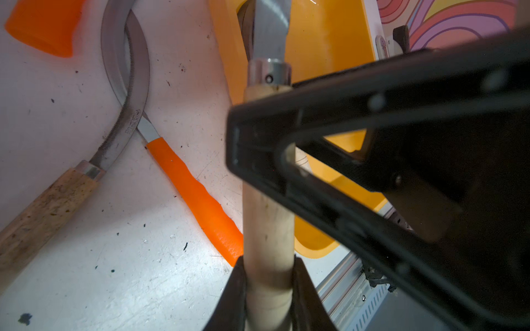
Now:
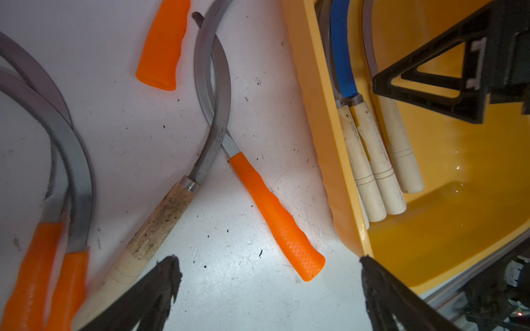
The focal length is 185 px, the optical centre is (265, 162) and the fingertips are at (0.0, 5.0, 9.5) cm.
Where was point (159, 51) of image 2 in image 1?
[47, 6]
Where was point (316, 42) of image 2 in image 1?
[234, 27]
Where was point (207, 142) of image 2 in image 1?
[118, 123]
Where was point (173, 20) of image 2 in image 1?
out of view
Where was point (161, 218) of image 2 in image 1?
[42, 211]
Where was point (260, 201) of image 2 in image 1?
[184, 191]
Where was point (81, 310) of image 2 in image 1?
out of view
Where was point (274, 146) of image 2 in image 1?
[200, 135]
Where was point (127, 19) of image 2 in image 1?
out of view
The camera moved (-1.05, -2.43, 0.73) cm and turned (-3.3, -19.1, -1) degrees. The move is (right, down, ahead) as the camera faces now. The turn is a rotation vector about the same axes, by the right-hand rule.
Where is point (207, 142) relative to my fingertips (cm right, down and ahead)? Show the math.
In image 1: (118, 123)
Lens distortion: small
Without the rotation = (118, 123) rotated by (3.3, 19.1, 1) degrees = (199, 118)
Parallax in y = 118 - 142 = -24 px
Pixels from centre = 118 - 162 = -44 px
Depth = (focal length * move down - pixels from centre * move ahead) / parallax = (185 * (-2.43) - (-44) * 0.73) / (-24) = (-449.55 - (-32.12)) / (-24) = -417.43 / (-24) = 17.4 cm
Right of the camera = (x - centre x) * depth / focal length = (207 - 265) * 17.4 / 185 = -5.5 cm
Down from the camera = (y - centre y) * depth / focal length = (142 - 162) * 17.4 / 185 = -1.9 cm
From the fingertips = (right, down, depth) - fingertips = (-5.5, -1.9, 17.4) - (0.0, 5.0, 9.5) = (-5.5, -6.9, 7.9) cm
Would the fingertips close on that exact spot? no
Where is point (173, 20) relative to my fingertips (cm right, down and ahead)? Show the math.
In image 1: out of view, so can't triangulate
Depth: about 17.3 cm
Right of the camera: about -8.6 cm
Down from the camera: about -12.5 cm
From the fingertips = (right, down, depth) - fingertips = (-8.6, -12.5, 17.3) - (0.0, 5.0, 9.5) = (-8.6, -17.5, 7.8) cm
Would the fingertips close on that exact spot? no
